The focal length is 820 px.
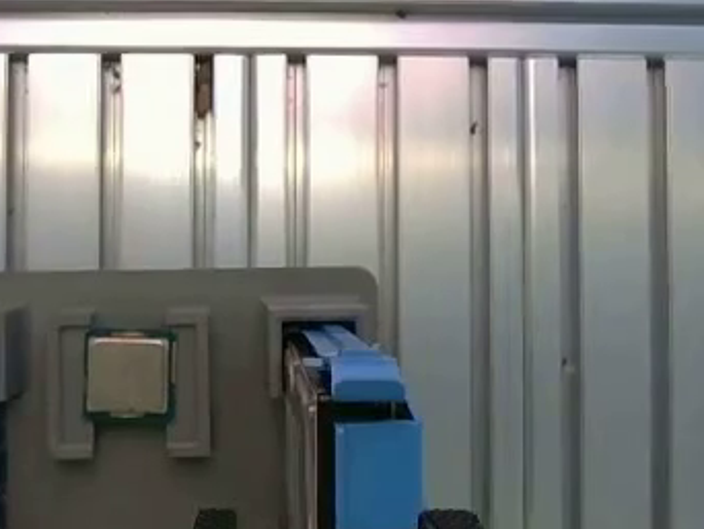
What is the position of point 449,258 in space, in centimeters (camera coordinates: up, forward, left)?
(0.3, 35.8, -4.2)

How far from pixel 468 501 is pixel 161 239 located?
172 mm

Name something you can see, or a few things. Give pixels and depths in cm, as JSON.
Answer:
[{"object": "slatted metal table", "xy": [614, 342], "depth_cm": 36.7}, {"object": "disk", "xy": [369, 457], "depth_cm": 19.3}, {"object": "grey holder", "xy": [241, 342], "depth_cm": 33.8}, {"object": "small square chip", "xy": [130, 375], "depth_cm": 32.1}]

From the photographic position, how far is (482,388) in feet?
1.186

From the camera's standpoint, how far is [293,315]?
30.9 cm

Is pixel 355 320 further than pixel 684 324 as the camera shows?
No

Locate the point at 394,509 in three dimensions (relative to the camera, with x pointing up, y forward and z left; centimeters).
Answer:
(-5.7, 19.4, -1.0)

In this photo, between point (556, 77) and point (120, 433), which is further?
point (556, 77)

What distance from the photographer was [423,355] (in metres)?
0.356

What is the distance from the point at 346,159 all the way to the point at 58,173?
123mm

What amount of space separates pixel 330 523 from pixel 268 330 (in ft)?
0.492

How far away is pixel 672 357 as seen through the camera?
370 millimetres

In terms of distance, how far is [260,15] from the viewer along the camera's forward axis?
352 mm

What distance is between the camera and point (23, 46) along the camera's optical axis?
0.334m

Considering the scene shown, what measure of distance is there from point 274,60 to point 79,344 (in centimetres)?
14.5

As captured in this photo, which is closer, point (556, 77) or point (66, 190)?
point (66, 190)

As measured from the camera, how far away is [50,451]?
1.050 ft

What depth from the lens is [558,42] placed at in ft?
1.188
